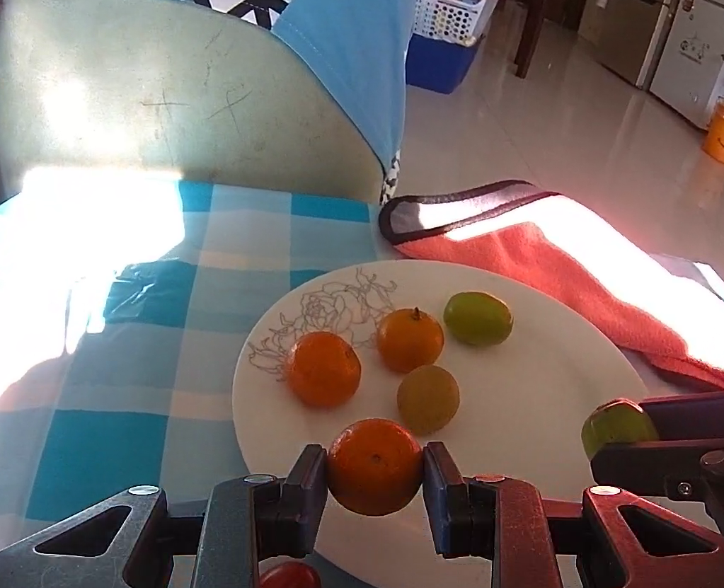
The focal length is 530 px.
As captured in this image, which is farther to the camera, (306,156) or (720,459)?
(306,156)

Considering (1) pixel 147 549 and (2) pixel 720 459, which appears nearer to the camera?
(1) pixel 147 549

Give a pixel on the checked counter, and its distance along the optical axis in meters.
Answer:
[95,378], 0.225 meters

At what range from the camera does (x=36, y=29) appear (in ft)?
0.92

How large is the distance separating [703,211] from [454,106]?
888 mm

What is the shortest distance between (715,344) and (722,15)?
2664mm

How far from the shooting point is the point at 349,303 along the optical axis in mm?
276

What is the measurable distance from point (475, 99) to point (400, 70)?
60.07 inches

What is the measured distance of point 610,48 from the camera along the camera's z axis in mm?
2834

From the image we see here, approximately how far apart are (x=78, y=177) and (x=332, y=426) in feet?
0.92

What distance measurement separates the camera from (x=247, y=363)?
0.23 metres

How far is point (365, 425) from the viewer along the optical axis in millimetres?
142

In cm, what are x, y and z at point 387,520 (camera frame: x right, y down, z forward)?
(0.9, 8.4, 18.3)

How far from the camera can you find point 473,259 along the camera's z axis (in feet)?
1.08

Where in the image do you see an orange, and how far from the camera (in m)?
[375,465], 0.132 m

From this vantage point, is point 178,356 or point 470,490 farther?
point 178,356

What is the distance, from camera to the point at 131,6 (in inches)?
11.15

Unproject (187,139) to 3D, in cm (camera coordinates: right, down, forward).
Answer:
(-12.4, -11.0, 35.0)

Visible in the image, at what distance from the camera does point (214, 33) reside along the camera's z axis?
11.96 inches

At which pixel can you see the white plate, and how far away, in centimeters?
[562, 364], 26.5 centimeters
